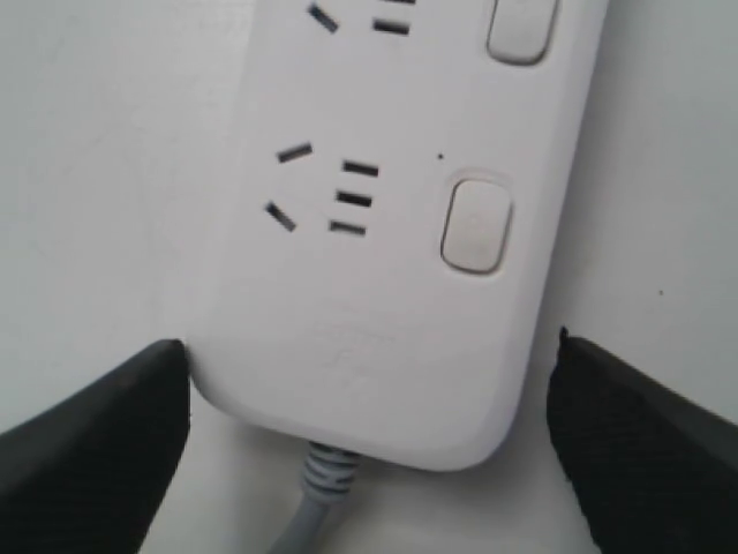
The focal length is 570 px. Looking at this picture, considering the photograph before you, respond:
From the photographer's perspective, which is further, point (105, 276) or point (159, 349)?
point (105, 276)

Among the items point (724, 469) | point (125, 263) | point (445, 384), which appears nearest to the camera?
point (724, 469)

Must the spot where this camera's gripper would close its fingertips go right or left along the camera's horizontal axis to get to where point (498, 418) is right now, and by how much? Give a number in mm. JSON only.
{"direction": "right", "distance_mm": 24}

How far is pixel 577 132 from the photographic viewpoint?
0.374ft

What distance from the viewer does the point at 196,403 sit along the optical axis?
147 millimetres

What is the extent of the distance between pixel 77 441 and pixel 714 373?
13.3cm

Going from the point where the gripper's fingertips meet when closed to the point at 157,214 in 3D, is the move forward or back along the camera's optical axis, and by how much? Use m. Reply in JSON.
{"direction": "forward", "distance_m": 0.029}

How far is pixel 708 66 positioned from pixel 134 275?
0.15 metres

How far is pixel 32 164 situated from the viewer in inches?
6.07

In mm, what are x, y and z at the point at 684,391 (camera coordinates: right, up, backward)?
(74, -33, -134)

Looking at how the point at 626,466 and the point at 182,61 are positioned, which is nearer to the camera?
the point at 626,466

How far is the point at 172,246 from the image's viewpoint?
0.486 ft

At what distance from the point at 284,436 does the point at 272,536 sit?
2.5cm

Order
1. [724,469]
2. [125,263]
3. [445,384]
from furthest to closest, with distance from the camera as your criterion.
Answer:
[125,263]
[445,384]
[724,469]

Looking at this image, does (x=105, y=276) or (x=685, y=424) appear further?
(x=105, y=276)

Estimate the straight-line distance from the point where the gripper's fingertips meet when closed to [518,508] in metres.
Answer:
0.05

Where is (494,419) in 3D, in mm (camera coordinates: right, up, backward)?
(25, -33, -111)

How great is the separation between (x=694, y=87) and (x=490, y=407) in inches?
3.59

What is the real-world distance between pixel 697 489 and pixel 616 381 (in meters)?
0.03

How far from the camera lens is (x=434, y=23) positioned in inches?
4.49

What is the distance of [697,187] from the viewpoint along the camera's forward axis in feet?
0.44

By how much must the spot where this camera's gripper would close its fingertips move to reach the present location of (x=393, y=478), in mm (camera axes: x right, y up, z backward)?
(5, -24, -21)

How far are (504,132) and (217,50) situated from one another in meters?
0.08

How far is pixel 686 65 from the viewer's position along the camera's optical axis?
0.447ft

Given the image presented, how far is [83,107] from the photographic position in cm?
15.3

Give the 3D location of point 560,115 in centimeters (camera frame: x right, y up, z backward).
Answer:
(3.8, 2.7, -11.3)

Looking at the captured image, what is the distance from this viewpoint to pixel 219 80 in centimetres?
14.8
